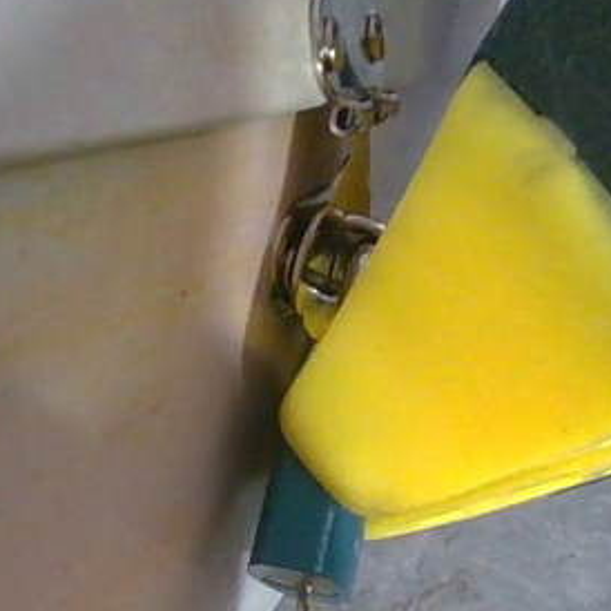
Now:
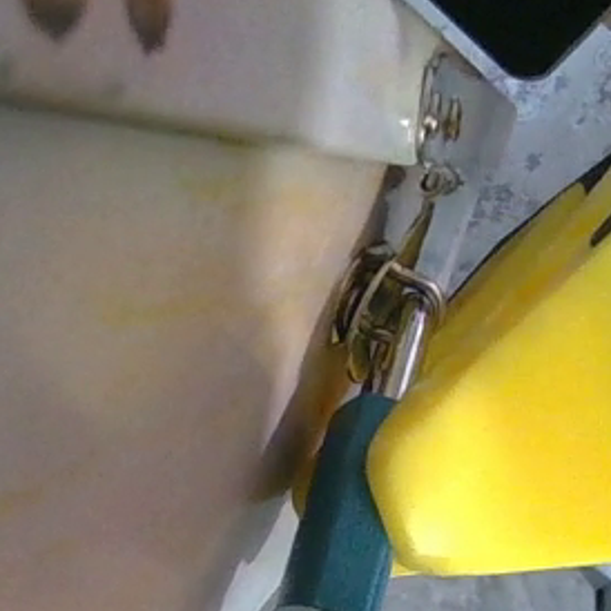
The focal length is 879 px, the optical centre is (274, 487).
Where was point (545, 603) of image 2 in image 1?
out of view
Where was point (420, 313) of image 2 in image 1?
moved
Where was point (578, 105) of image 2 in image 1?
out of view
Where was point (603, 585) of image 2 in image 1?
out of view
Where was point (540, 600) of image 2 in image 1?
out of view
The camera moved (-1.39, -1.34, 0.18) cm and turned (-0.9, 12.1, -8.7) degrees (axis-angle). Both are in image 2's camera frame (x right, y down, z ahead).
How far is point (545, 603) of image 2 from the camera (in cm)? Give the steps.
Same point in image 1: out of view, so can't triangulate
Depth ≈ 55.6 cm
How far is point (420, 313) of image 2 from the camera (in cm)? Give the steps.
Same point in image 1: it moved, so can't triangulate
Depth ≈ 10.7 cm
